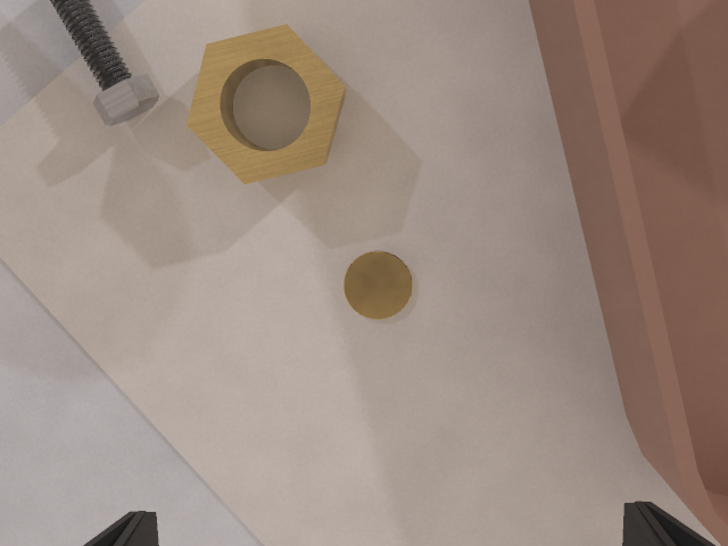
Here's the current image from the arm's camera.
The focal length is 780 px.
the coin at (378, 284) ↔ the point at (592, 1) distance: 10 centimetres
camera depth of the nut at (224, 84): 21 centimetres
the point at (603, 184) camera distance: 20 centimetres
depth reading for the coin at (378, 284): 24 centimetres
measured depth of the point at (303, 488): 25 centimetres
